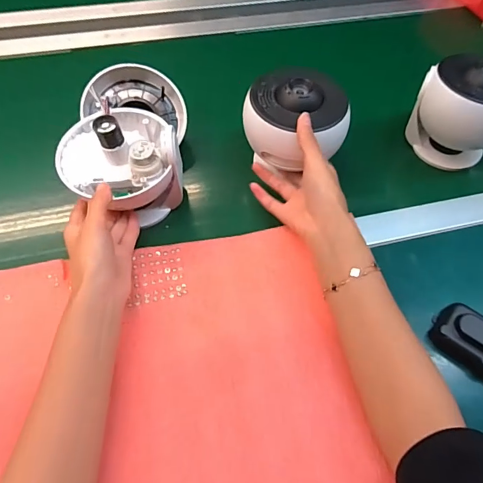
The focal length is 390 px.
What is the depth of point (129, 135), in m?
0.393
